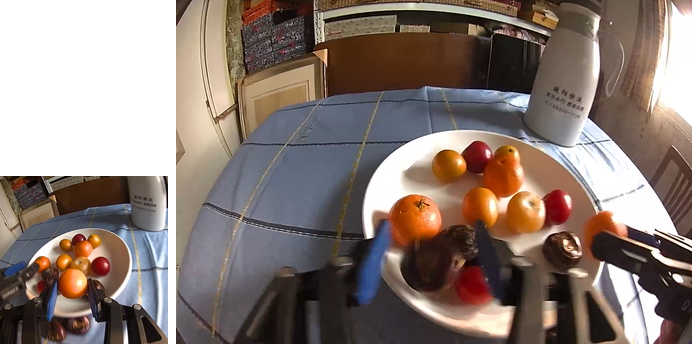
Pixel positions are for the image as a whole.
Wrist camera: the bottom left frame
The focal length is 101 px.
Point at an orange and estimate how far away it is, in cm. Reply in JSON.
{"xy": [72, 283], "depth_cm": 10.3}
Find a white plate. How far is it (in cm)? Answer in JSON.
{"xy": [121, 275], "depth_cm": 16.6}
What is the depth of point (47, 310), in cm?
6.9
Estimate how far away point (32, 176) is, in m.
1.079
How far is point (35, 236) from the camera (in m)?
0.489
